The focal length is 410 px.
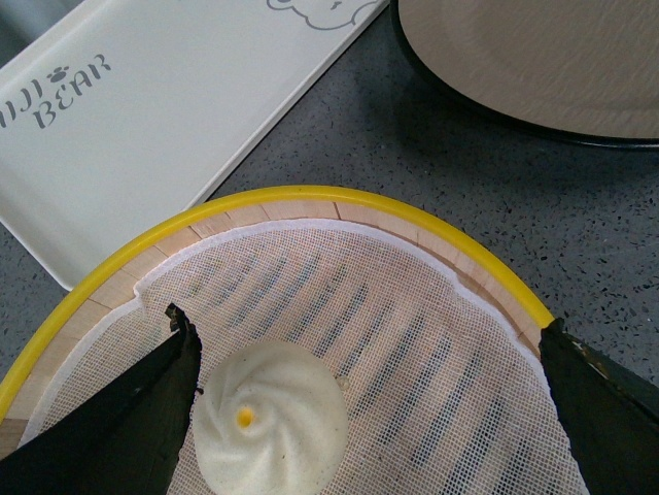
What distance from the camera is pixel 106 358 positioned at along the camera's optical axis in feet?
0.576

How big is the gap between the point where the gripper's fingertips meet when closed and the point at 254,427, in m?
0.055

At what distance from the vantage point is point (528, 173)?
21.9cm

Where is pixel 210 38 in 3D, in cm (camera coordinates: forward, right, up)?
(33.5, -9.7, 17.6)

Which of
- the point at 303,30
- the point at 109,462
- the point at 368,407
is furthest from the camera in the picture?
the point at 303,30

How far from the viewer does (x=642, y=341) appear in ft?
0.566

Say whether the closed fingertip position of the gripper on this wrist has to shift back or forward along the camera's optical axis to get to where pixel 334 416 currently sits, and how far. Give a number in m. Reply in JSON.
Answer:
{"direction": "forward", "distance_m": 0.036}

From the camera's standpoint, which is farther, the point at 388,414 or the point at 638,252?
the point at 638,252

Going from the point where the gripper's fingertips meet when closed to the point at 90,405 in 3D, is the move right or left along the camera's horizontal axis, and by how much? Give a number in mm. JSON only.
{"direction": "left", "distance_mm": 50}

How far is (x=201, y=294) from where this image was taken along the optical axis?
190 millimetres

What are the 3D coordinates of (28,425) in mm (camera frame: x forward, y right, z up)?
(156, -115, -66)

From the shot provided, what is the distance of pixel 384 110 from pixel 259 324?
0.159 metres

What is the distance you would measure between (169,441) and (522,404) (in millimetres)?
117

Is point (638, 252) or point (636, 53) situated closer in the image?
point (638, 252)

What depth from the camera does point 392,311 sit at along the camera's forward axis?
173 mm

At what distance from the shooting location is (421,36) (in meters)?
0.224

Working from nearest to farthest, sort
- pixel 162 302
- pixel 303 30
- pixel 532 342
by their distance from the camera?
pixel 532 342 < pixel 162 302 < pixel 303 30

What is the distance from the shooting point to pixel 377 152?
0.246 m

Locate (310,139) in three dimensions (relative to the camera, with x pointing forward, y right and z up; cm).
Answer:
(26.1, -1.2, 7.2)

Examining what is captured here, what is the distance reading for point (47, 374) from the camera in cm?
16.1

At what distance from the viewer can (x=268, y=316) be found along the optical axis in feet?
0.601

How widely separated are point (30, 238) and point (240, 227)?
17.2 centimetres

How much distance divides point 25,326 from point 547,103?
31.0 centimetres

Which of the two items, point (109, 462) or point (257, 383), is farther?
point (257, 383)

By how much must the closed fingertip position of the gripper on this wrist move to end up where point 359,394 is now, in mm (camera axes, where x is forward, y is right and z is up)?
(60, 3, -34)

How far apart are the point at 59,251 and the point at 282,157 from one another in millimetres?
154

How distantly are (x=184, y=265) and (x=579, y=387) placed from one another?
15.5 centimetres
